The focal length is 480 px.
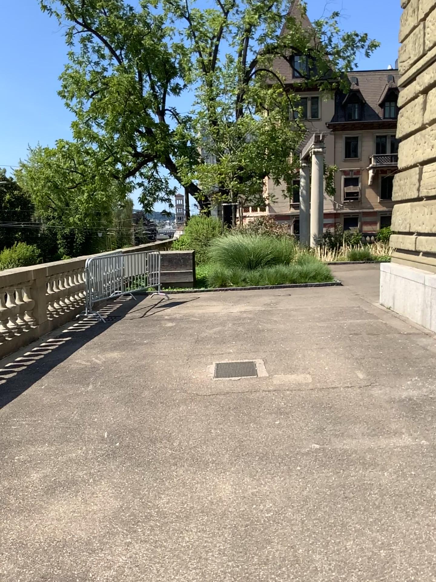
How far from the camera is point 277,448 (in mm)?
3283

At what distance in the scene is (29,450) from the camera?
3.42m

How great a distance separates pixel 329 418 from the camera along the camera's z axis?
3711mm

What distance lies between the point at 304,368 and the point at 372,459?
193 cm

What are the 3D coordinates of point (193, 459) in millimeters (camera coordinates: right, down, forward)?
(-160, 1162, 3207)

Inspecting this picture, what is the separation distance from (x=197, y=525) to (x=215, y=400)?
184 centimetres

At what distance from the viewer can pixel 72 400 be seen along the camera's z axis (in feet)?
14.7

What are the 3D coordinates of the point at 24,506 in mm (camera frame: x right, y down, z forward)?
(-1095, 1266, 2744)

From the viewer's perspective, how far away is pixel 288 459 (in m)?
3.12

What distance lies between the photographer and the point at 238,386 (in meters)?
4.64

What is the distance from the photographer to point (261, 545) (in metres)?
2.27

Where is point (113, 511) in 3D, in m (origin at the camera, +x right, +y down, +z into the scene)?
(-0.57, 1.25, 2.65)

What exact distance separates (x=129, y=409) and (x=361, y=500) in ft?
7.37

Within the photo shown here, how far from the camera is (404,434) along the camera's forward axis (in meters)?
3.33

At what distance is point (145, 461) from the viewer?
126 inches
